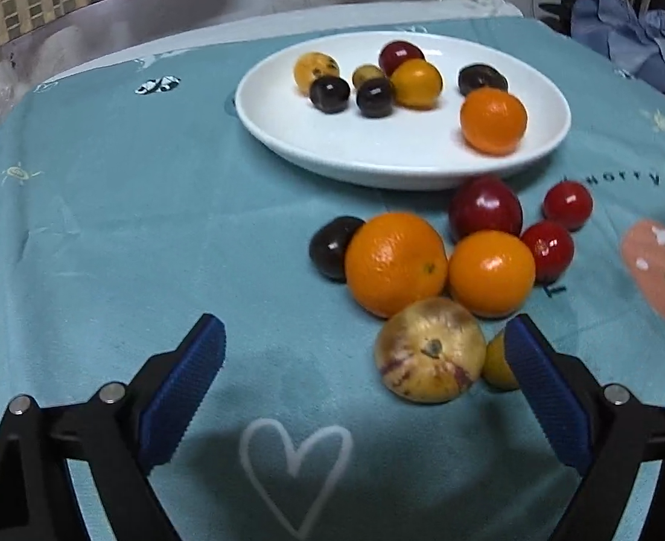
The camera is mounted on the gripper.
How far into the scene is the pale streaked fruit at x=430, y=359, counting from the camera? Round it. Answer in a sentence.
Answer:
From the viewpoint of this photo, the pale streaked fruit at x=430, y=359 is 5in away.
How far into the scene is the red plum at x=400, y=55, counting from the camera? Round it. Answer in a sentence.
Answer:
From the viewpoint of this photo, the red plum at x=400, y=55 is 11in away.
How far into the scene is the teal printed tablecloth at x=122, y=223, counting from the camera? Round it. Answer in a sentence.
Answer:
From the viewpoint of this photo, the teal printed tablecloth at x=122, y=223 is 8in away.
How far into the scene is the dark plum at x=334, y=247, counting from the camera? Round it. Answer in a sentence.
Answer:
From the viewpoint of this photo, the dark plum at x=334, y=247 is 6in away.
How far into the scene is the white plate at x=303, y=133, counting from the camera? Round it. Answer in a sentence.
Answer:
From the viewpoint of this photo, the white plate at x=303, y=133 is 10in away.
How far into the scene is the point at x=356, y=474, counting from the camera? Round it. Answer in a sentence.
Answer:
From the viewpoint of this photo, the point at x=356, y=474 is 5in away.
